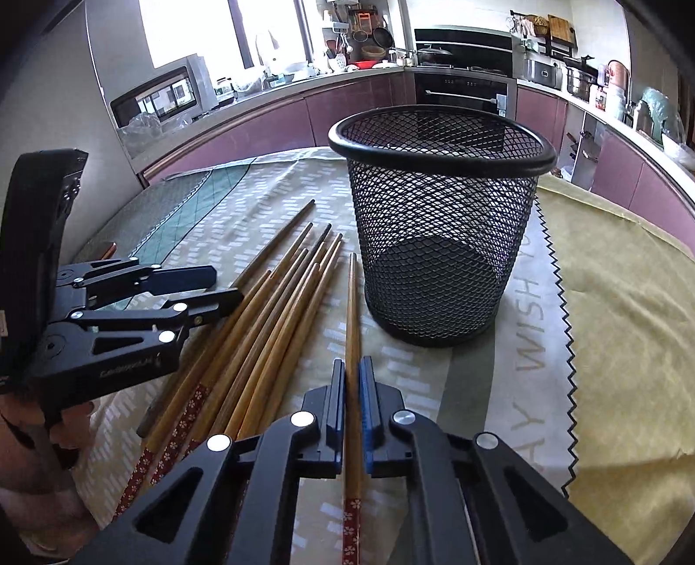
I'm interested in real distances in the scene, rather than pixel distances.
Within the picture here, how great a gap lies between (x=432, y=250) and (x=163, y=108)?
93.9cm

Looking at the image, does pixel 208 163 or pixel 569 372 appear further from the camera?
pixel 208 163

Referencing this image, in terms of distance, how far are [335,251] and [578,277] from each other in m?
0.179

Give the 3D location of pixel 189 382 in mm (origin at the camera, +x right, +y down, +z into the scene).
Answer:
(-92, 56, 128)

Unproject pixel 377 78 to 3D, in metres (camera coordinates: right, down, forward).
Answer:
(0.186, -1.337, 1.372)

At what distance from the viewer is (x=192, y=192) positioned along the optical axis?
33.9 centimetres

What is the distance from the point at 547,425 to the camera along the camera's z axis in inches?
3.36

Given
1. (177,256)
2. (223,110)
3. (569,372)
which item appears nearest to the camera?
(569,372)

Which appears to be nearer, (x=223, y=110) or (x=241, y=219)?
(x=241, y=219)

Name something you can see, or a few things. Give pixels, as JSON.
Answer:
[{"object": "yellow cloth", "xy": [619, 305]}, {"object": "mesh holder", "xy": [440, 226]}]

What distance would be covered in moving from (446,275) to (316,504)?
0.110m

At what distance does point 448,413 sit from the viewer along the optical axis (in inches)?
4.04

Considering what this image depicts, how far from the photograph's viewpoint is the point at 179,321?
0.374ft

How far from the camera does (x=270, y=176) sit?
299 mm

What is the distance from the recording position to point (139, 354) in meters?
0.082

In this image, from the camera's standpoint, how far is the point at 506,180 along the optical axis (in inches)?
2.54

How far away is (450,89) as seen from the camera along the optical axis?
1.608m

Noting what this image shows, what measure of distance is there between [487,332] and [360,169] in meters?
0.104
